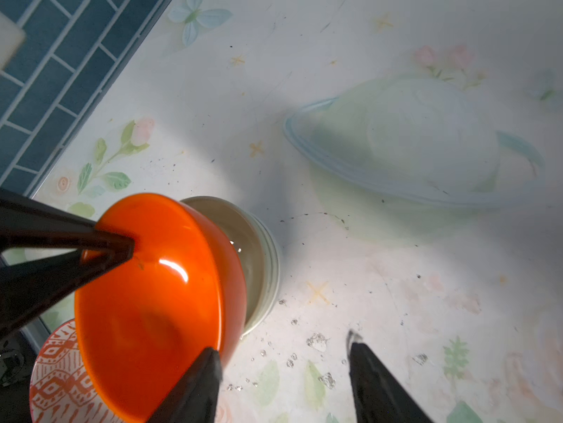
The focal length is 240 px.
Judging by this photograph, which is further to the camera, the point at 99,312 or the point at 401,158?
the point at 401,158

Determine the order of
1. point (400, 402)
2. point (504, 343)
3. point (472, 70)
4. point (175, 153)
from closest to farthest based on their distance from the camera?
point (400, 402), point (504, 343), point (472, 70), point (175, 153)

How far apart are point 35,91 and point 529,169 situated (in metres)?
0.68

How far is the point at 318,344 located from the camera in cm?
25.6

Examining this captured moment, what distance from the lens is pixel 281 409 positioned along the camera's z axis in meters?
0.25

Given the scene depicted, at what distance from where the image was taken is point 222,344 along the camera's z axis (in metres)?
0.12

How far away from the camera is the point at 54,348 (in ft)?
0.75

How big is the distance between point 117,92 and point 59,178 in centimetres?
16.4

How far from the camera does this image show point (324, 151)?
0.30m

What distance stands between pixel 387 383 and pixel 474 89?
1.075ft

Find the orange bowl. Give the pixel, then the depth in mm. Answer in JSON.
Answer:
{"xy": [157, 293], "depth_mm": 166}

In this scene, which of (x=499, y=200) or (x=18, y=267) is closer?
(x=18, y=267)

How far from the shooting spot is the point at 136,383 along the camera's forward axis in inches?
5.42

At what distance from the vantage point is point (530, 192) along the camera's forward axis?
245 mm

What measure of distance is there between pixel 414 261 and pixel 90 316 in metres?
0.28

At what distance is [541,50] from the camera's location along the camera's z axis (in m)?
0.27

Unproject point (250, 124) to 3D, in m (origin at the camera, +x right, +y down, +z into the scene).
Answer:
(-0.042, -0.110, 0.328)

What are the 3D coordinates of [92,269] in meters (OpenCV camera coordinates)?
(-0.107, 0.031, 0.131)
